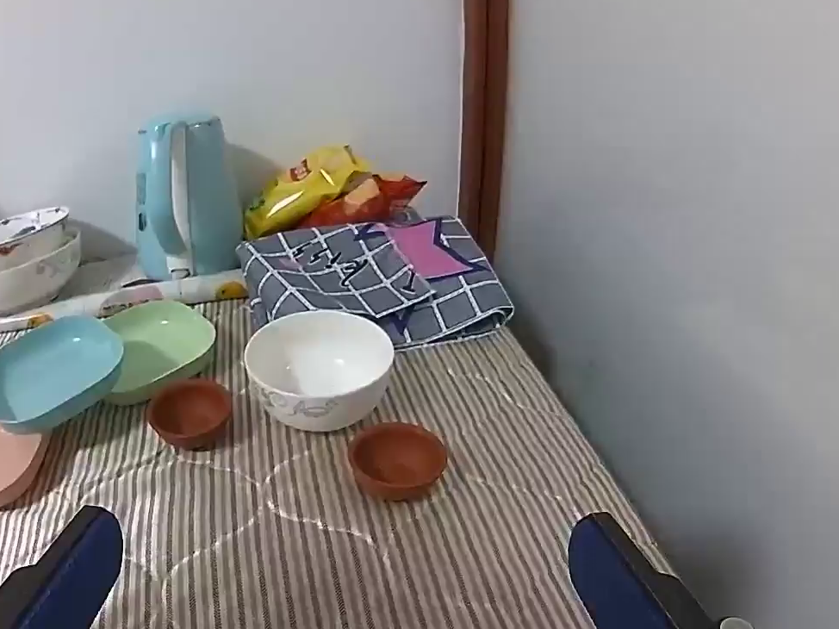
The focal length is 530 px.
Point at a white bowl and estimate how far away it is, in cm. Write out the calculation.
Location: (317, 367)
Endpoints: (246, 370), (390, 370)
Size in the image = 390 - 246 = 144 px
Physical size ≈ 11.6 cm
Distance from the camera = focal length × physical size / size in the image = 530 × 11.6 / 144 = 42.7 cm
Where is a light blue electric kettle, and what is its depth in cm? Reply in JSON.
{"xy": [188, 196], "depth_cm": 58.0}
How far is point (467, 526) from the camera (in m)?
0.357
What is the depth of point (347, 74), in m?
0.672
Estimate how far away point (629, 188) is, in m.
0.467
